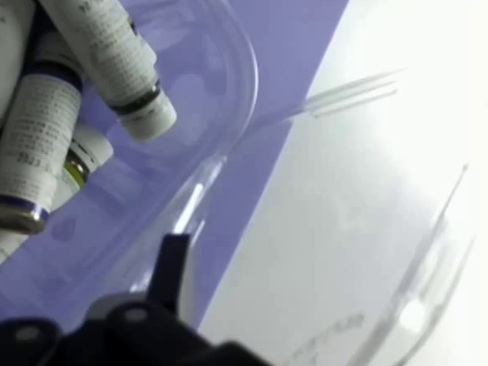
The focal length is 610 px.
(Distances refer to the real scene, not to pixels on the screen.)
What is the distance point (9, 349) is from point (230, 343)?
0.038m

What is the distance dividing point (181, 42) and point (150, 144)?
5.2cm

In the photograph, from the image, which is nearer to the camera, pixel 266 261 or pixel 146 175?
pixel 146 175

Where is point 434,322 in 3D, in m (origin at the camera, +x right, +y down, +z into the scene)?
(0.142, 0.104, 0.452)

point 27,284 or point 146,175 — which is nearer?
point 27,284

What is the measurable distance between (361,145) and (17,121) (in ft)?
0.719

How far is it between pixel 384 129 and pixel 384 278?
101 millimetres

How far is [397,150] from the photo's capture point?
0.398 m

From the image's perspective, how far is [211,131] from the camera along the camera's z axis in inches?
12.23

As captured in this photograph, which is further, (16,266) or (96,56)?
(16,266)

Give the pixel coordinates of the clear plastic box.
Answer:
(249,71)

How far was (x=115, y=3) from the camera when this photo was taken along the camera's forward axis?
0.228 meters

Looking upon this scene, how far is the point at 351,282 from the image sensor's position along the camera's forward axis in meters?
0.390

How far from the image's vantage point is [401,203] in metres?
0.409

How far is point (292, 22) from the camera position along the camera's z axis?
0.332 m

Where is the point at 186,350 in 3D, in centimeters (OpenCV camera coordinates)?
(-1.0, 2.8, 10.2)

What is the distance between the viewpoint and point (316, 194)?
36.1 centimetres

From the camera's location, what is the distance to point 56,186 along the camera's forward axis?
225mm
